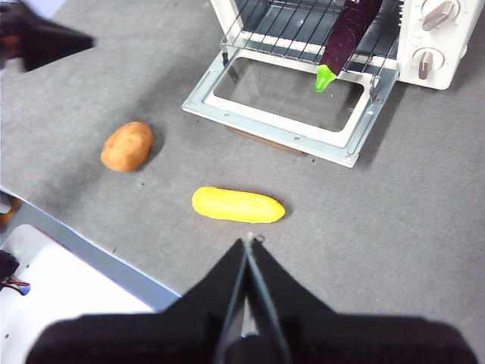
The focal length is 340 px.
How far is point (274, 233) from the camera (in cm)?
47.1
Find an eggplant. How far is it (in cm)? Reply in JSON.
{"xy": [348, 34], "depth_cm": 43.9}
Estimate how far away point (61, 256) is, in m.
0.546
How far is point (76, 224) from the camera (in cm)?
56.8
